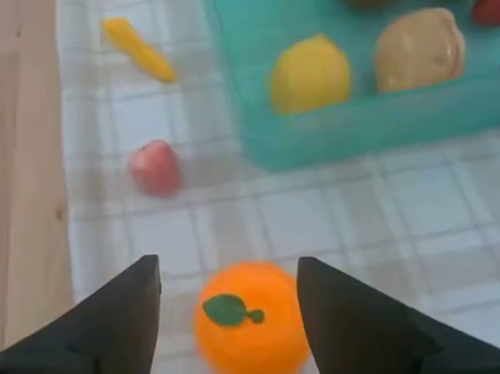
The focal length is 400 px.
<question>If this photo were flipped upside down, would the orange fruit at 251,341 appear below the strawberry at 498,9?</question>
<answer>no</answer>
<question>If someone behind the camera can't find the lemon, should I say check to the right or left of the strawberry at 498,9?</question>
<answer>left</answer>
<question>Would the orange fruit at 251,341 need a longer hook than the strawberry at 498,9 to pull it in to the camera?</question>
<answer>no</answer>
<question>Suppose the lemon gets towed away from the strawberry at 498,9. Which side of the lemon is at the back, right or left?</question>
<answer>right</answer>
